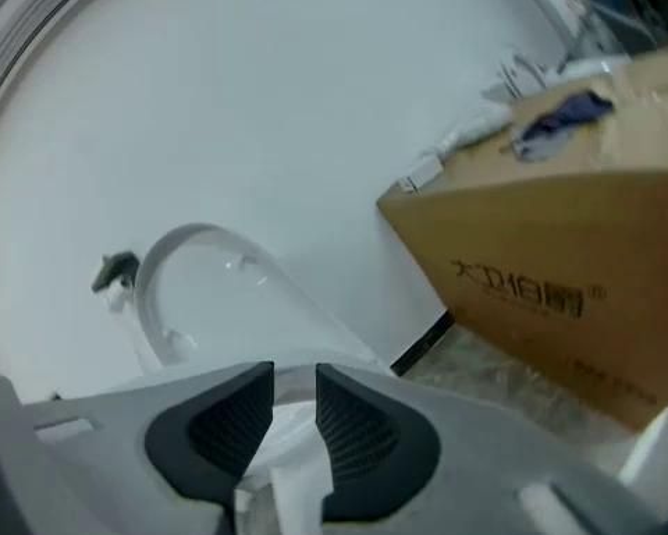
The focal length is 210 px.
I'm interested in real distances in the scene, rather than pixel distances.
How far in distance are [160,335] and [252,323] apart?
0.225 meters

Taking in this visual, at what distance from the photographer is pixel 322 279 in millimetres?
687

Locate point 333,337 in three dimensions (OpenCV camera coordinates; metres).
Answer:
(0.001, 0.157, 0.460)

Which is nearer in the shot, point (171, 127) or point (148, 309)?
point (148, 309)

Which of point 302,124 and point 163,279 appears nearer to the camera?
point 163,279

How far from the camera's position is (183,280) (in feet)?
1.307

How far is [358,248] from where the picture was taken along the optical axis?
0.700 meters

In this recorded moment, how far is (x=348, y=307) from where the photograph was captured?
73.2cm

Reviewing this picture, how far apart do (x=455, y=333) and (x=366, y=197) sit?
665mm

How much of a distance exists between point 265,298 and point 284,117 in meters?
0.549

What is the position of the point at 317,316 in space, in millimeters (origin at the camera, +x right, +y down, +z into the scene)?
(-33, 107, 449)

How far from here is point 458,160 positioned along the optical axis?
1.582 feet

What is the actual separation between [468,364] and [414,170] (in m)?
0.699

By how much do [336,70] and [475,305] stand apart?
2.899 feet

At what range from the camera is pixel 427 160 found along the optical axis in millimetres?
504

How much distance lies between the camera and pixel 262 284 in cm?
43.2

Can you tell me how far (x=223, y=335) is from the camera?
42.1cm

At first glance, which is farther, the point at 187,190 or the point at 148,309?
the point at 187,190

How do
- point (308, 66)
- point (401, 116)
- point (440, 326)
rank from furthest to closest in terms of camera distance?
point (440, 326) > point (401, 116) > point (308, 66)

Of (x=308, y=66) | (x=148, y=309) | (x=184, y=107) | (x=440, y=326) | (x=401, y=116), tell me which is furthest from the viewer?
(x=440, y=326)

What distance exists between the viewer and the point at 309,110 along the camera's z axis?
1.873 ft

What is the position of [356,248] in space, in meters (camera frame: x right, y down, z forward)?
(0.076, -0.062, 0.698)

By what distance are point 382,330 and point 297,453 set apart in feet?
1.679
